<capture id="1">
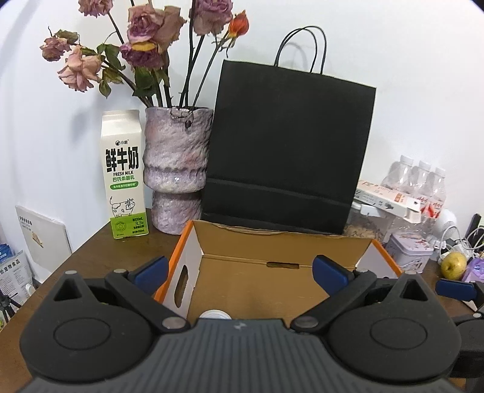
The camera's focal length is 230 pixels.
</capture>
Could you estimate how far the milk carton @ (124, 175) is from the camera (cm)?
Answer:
Roughly 35.2 cm from the viewpoint.
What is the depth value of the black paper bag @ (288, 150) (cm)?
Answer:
About 34.8 cm from the camera.
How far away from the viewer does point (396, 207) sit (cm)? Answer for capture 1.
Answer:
It's 32.7 cm away.
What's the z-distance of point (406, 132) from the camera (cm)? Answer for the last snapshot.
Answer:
Around 39.8 cm.
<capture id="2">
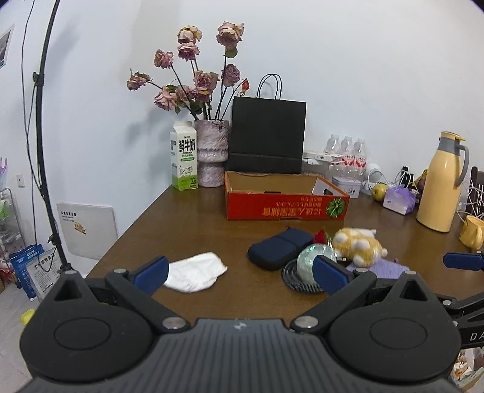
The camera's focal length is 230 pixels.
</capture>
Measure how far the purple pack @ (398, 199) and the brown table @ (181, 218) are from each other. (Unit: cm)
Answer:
~71.4 cm
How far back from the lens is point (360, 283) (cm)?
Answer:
Close to 8.1 cm.
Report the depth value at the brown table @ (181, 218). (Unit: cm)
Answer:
Depth: 55.9 cm.
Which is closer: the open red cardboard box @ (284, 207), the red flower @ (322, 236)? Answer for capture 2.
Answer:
The red flower is nearer.
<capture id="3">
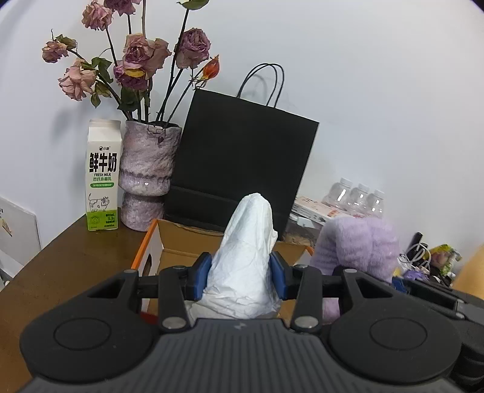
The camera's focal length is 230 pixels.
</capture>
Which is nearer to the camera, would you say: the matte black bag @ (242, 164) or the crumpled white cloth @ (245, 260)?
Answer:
the crumpled white cloth
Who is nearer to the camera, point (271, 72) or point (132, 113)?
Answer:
Going with point (132, 113).
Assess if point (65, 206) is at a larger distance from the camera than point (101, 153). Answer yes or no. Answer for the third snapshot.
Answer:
yes
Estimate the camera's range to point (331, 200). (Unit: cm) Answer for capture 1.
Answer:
36.2 cm from the camera.
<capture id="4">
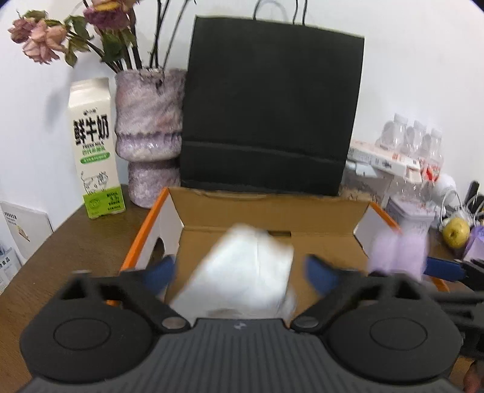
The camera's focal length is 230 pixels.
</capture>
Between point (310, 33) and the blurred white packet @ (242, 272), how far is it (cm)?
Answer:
The distance is about 31.7 cm.
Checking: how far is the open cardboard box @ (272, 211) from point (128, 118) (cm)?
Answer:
Close to 26.4 cm.
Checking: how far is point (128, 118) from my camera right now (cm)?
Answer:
29.9 cm or so.
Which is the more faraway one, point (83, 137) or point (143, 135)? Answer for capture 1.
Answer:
point (83, 137)
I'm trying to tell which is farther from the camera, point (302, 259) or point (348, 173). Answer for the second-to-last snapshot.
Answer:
Point (348, 173) is the more distant one.
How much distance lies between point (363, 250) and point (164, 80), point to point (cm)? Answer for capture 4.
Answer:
I get 41.0 cm.
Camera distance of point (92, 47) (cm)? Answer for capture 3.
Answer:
Depth: 42.0 cm.
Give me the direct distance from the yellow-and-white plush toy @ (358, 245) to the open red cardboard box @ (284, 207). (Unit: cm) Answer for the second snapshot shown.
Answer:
That's roughly 24.0 cm.
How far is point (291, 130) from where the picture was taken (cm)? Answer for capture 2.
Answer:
Approximately 74.1 cm.
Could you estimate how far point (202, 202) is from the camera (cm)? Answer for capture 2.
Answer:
Its depth is about 67.2 cm.
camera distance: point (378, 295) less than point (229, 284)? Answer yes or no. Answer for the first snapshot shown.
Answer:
yes
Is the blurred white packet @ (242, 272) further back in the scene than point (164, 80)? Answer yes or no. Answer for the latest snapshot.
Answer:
no
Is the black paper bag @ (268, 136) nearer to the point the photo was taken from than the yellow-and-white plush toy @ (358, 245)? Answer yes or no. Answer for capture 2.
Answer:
no
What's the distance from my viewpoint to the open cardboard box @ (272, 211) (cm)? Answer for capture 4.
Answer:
Its depth is about 33.6 cm.
